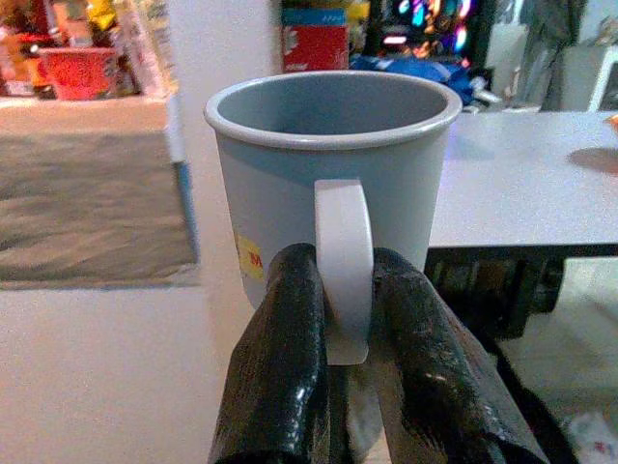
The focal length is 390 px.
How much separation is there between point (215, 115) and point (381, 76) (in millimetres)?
75

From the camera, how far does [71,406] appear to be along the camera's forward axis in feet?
1.873

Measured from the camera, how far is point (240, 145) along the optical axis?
0.358 ft

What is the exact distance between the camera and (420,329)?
63mm

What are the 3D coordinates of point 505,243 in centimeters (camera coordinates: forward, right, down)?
(31.4, 16.0, 1.3)

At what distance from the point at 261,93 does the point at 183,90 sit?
0.792 ft

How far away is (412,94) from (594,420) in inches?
42.58

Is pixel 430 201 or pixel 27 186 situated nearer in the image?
pixel 430 201

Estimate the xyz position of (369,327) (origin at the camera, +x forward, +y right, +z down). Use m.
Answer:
(0.083, 0.013, 0.021)

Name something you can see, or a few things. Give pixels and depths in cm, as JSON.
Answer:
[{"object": "grey-blue mug", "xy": [334, 164], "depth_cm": 9.7}]

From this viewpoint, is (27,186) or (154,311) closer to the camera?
(27,186)

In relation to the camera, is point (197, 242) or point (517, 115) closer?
point (197, 242)

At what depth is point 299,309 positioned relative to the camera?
0.067m

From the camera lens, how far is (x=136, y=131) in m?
0.376

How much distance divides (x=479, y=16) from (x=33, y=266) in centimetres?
150.8

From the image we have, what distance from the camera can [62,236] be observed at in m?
0.428

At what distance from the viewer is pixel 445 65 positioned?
3.294 ft

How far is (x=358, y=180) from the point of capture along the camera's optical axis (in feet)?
0.323
